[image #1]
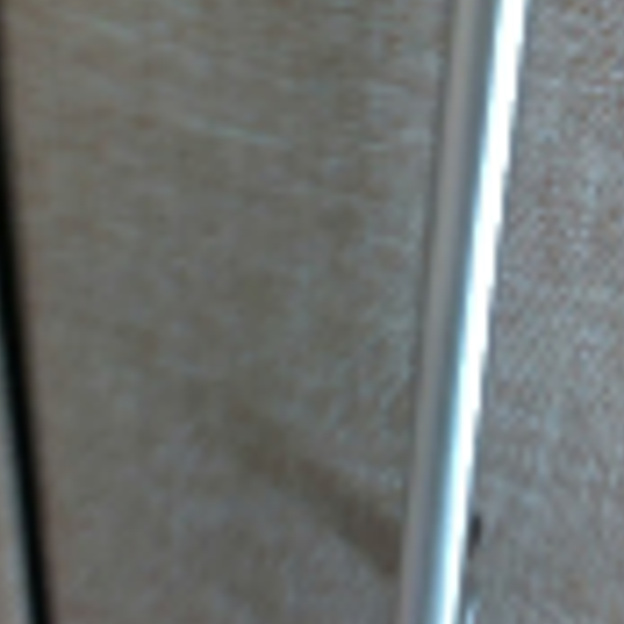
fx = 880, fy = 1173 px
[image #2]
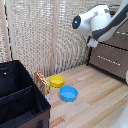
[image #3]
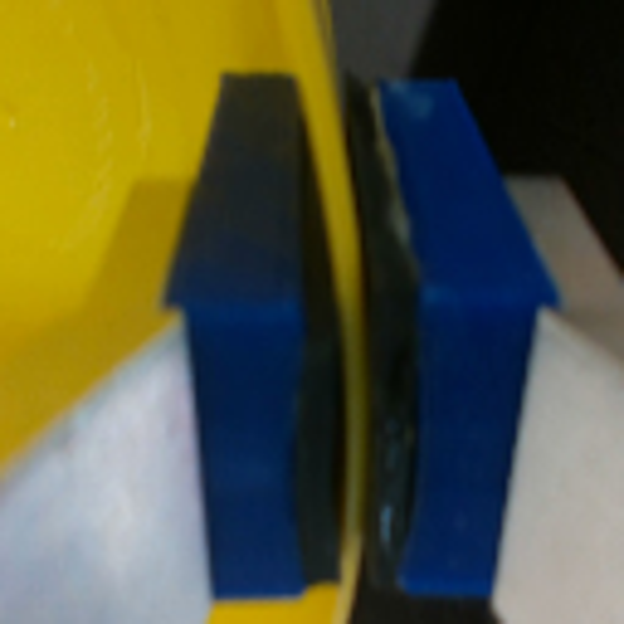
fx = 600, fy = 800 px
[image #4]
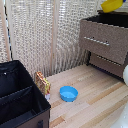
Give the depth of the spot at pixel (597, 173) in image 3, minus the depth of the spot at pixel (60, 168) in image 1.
12 cm
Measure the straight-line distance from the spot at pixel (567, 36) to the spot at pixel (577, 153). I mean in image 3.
5 cm
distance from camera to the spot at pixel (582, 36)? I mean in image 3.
29 cm
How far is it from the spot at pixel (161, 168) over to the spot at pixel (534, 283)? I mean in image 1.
8 cm
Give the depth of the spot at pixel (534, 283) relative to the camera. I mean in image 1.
17 cm
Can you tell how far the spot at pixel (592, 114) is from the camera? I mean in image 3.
30 cm
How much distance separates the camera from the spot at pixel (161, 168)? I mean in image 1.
18 cm
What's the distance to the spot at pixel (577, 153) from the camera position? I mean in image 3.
32 cm
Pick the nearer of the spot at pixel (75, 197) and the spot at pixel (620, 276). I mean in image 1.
the spot at pixel (620, 276)
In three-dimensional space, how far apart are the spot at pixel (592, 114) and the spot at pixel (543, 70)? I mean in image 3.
3 cm
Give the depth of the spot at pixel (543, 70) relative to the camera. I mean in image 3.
31 cm
